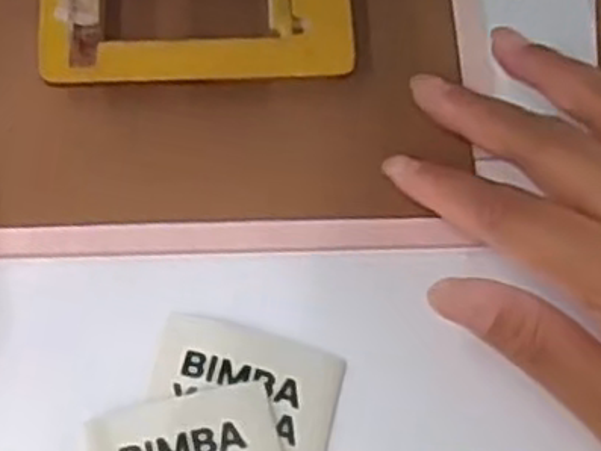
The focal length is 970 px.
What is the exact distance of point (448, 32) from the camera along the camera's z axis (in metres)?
0.363

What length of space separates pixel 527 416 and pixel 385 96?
0.384 ft

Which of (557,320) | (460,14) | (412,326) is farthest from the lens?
(460,14)

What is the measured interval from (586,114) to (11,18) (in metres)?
0.198

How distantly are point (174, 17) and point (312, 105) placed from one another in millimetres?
61

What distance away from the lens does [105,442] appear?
0.283m

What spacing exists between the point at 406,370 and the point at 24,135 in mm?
150

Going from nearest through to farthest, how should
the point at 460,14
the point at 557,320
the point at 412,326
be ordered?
the point at 557,320 < the point at 412,326 < the point at 460,14

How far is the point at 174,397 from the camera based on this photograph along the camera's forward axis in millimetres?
293

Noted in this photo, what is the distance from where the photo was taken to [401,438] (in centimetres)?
30.1

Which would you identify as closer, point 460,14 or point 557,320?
point 557,320

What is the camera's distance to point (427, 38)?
361 mm

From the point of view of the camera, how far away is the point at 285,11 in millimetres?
339

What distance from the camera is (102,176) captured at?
1.076ft

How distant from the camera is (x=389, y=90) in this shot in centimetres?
34.6

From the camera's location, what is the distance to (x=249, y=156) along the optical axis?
13.19 inches

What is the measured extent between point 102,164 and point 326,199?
77 millimetres

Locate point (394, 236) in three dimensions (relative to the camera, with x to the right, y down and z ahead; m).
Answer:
(0.030, 0.004, 0.325)

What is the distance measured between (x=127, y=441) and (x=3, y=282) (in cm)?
6.7

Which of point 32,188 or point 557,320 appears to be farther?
point 32,188

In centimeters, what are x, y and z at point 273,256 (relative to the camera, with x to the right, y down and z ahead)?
(-0.9, 1.0, 32.0)

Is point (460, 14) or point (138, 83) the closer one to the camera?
point (138, 83)

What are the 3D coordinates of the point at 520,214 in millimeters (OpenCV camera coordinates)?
(65, -3, 302)
